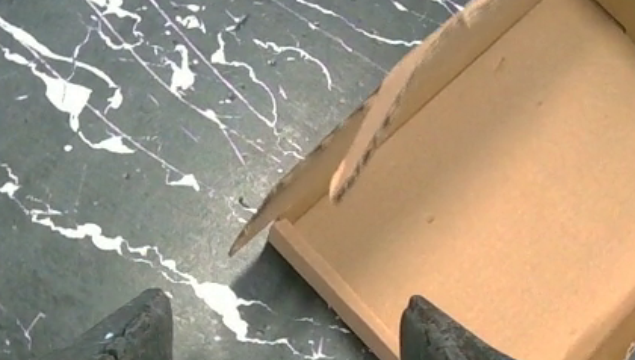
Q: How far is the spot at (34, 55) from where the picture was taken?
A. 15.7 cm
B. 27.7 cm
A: B.
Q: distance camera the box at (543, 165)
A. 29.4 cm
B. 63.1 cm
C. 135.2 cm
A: A.
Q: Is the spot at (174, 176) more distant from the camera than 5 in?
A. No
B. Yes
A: B.
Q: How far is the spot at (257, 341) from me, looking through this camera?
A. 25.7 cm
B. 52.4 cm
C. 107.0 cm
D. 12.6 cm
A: A.
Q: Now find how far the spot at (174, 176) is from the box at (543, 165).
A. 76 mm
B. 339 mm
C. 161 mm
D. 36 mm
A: C.
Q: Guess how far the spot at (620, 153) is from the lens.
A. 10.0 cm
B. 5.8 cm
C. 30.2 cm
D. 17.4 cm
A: C.
